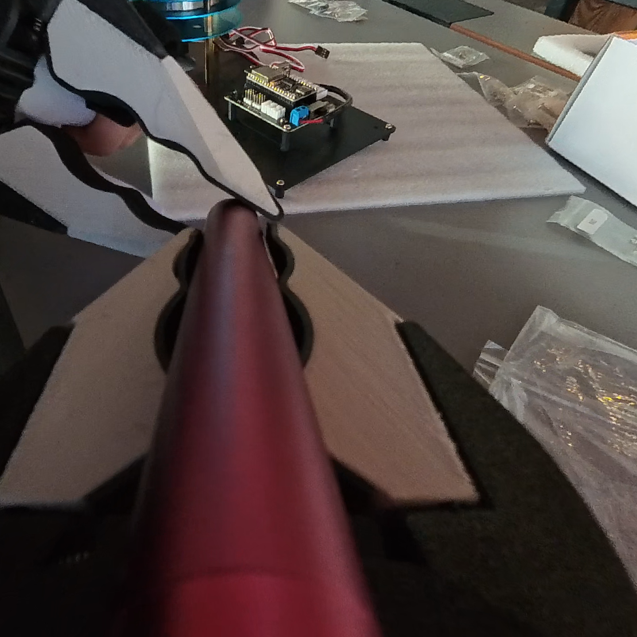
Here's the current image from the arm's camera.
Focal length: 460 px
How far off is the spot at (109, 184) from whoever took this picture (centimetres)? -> It's roughly 15.7 centimetres from the lens.
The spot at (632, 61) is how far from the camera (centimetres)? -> Approximately 34.1 centimetres.
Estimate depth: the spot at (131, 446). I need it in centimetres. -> Looks like 6.8 centimetres.
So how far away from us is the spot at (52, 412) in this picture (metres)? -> Roughly 0.071 metres from the viewpoint.
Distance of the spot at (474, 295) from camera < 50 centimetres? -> yep
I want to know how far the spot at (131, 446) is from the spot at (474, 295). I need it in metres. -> 0.245 metres or so.
